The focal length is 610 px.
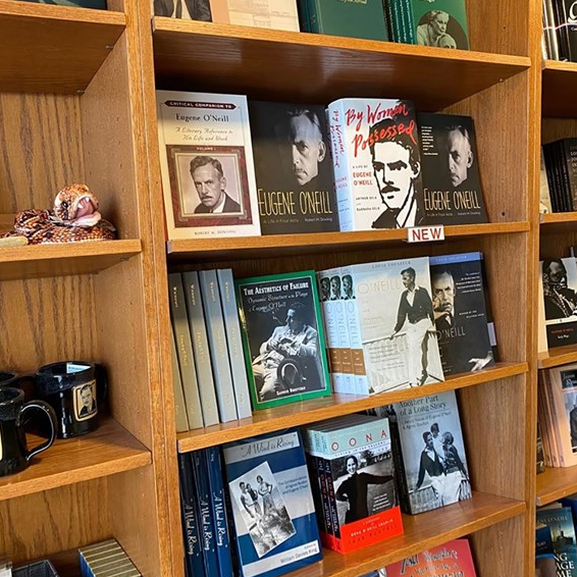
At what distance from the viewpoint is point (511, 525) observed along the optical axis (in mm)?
1431

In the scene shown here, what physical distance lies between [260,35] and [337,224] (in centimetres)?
41

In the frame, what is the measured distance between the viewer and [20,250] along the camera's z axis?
0.86m

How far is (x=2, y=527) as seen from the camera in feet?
3.86

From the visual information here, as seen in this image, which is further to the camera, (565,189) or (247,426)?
(565,189)

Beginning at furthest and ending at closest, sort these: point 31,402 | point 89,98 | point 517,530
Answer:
1. point 517,530
2. point 89,98
3. point 31,402

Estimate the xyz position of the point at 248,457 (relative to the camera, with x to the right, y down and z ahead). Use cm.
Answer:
(-8, 34, 121)

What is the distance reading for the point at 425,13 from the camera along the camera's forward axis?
4.51 feet

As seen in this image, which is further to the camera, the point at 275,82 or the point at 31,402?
the point at 275,82

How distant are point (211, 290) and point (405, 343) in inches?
17.1

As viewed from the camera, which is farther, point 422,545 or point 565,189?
point 565,189

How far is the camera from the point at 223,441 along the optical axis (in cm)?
103

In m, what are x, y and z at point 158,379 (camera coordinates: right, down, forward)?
(-0.21, 0.14, 0.97)

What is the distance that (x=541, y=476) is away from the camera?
62.3 inches

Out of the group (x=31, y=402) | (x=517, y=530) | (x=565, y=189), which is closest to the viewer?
(x=31, y=402)

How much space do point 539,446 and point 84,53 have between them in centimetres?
145

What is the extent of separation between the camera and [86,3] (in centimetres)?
97

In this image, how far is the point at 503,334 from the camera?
4.78ft

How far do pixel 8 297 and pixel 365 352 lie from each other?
2.32 ft

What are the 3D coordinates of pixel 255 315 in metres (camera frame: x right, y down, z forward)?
(-0.07, 0.05, 1.23)

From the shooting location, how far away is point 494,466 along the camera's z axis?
4.85 ft

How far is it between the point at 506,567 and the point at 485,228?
82cm

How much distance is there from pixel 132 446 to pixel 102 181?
0.48m
